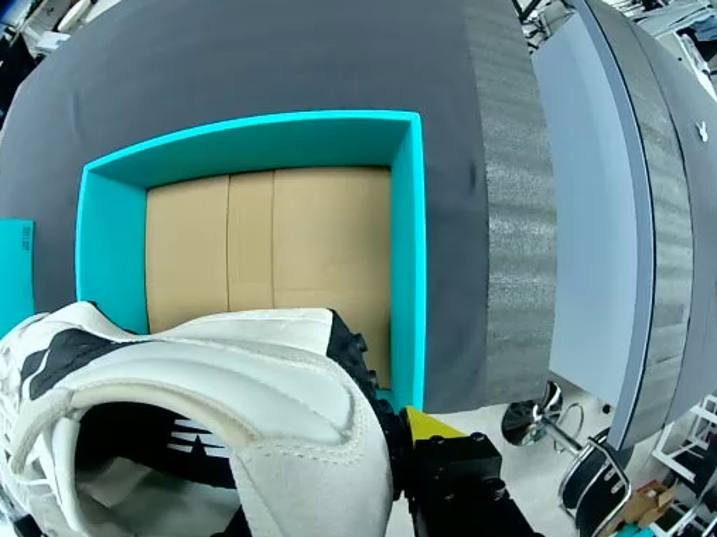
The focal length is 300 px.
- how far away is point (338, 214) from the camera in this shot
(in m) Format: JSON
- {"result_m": 0.360}
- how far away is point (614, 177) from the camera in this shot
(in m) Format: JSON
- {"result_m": 0.475}
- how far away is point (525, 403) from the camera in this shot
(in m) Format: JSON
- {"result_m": 1.145}
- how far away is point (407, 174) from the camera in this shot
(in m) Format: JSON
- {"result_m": 0.256}
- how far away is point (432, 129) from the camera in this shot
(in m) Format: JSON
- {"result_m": 0.365}
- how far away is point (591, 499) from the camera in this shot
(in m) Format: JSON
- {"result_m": 0.476}
